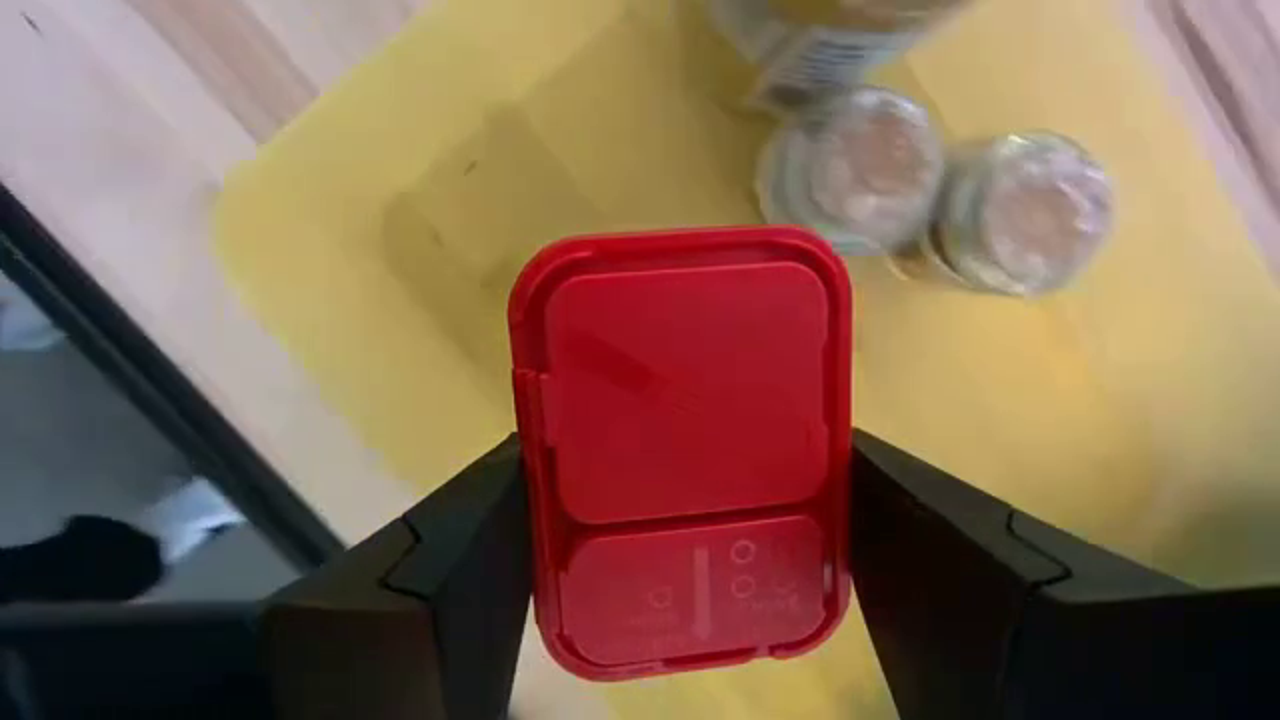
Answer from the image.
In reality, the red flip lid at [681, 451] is 1.8 inches wide.
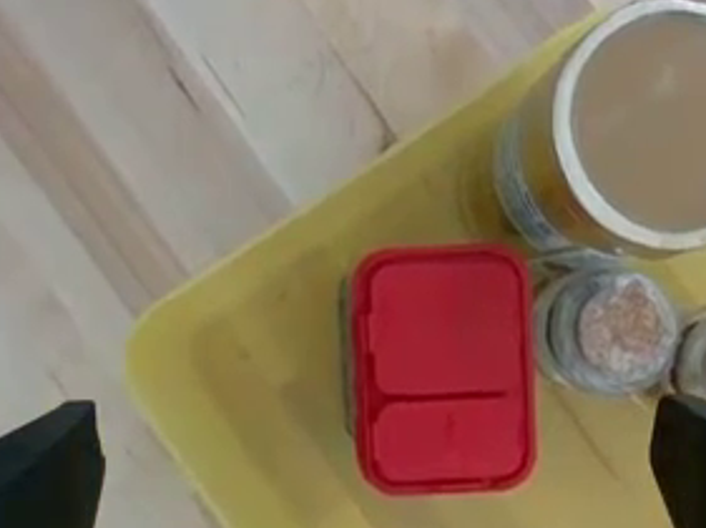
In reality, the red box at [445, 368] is 1.9 inches wide.
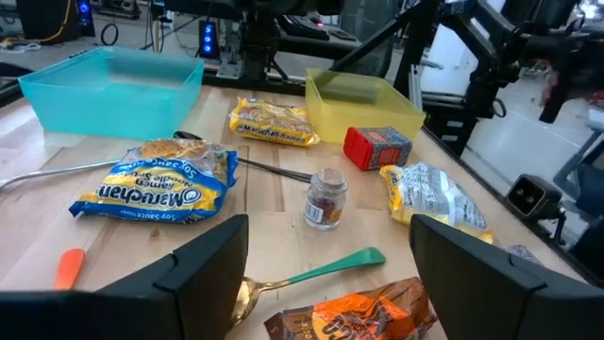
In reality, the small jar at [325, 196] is 1.5 inches wide.
